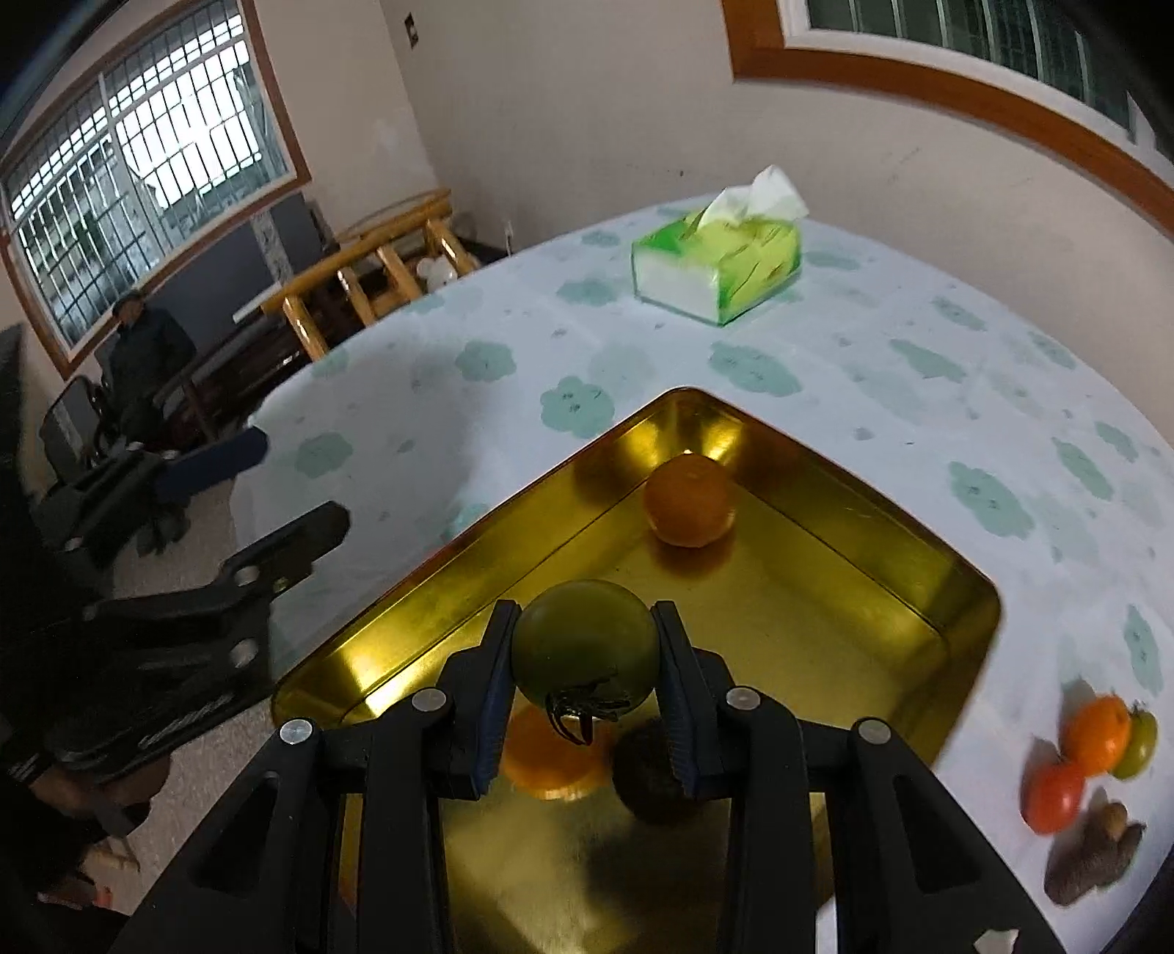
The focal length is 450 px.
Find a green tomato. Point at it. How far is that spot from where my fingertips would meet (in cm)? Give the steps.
Where the fingertips would meet: at (587, 624), depth ≈ 12.9 cm
Green tomato: at (585, 654), depth ≈ 9.2 cm
Ahead = object depth - fingertip depth = 9.2 - 12.9 = -3.7 cm
Right of the fingertips ≈ -0.1 cm
Down from the fingertips ≈ -0.4 cm
Straight-line distance = √(ahead² + right² + down²) = √((-3.7)² + (-0.1)² + (-0.4)²) = 3.7 cm
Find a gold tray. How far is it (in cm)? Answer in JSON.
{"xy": [829, 601], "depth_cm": 17.1}
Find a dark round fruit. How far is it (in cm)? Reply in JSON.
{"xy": [646, 783], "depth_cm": 14.0}
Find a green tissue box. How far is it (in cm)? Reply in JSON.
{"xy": [711, 273], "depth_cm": 29.0}
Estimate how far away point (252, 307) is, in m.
1.695
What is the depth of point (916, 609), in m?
0.154
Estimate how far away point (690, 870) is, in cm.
11.7
